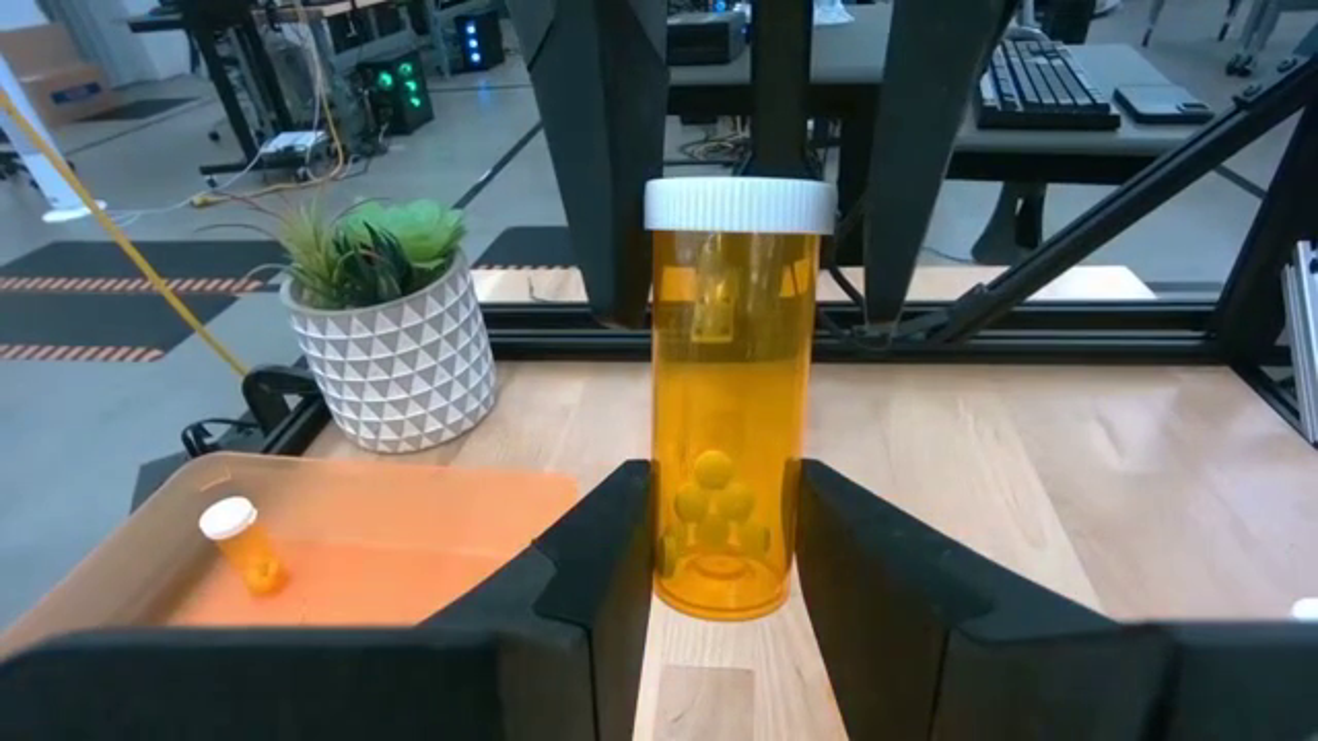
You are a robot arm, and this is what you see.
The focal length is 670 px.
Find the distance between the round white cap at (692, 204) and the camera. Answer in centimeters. That's 8.5 cm.
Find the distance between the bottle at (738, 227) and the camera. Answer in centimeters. That's 8.4 cm.
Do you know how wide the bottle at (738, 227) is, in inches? Best guess: 0.8 in.
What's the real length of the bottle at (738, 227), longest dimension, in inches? That's around 2.4 in.
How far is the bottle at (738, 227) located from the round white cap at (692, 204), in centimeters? About 0.7 cm.
